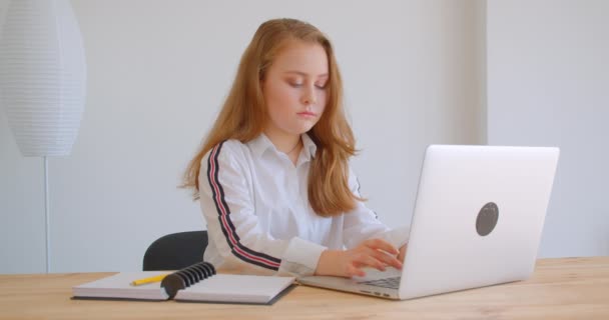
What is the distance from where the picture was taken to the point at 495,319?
889 mm

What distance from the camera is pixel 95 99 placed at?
303 centimetres

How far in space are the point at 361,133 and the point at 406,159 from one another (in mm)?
264

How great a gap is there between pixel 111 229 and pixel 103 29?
3.02 ft

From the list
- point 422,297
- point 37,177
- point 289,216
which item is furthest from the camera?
point 37,177

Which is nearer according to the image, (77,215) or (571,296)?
(571,296)

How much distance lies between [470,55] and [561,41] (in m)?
0.43

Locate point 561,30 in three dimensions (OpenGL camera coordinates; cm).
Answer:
(125, 63, -322)

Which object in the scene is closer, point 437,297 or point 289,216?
point 437,297

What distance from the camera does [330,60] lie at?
67.5 inches

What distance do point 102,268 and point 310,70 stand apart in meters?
1.85

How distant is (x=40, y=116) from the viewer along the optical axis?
2.59m

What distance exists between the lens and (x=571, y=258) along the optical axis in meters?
1.52

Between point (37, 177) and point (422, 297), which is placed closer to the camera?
point (422, 297)

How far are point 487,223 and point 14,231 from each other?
2520 mm

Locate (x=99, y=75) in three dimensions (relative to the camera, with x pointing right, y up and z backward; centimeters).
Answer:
(-94, 39, -303)

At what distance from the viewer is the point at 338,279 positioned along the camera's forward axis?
1.17m

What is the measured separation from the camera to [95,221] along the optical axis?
3.05 meters

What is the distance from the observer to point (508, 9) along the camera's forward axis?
3.19 m

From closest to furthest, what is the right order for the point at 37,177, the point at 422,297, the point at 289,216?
the point at 422,297 < the point at 289,216 < the point at 37,177

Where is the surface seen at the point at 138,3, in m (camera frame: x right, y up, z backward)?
(-0.76, 0.72, -3.05)

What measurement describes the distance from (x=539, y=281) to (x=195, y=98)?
2.19m

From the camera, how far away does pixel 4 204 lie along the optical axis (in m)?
2.97
